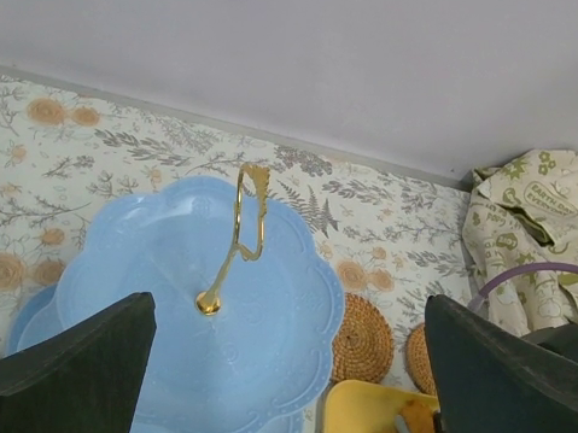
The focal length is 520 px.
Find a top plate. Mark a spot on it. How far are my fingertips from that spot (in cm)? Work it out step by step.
Where the fingertips would meet: pixel (290, 303), depth ≈ 14.9 cm
Top plate: pixel (240, 362), depth ≈ 28.5 cm
Forward = object depth − fingertip depth = 28.5 − 14.9 = 13.6 cm
Right of the fingertips ≈ -2.9 cm
Down from the fingertips ≈ 4.9 cm
Straight-line distance = √(forward² + right² + down²) = √(13.6² + (-2.9)² + 4.9²) = 14.7 cm
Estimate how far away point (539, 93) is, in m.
0.661
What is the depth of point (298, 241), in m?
0.323
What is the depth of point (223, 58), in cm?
59.8
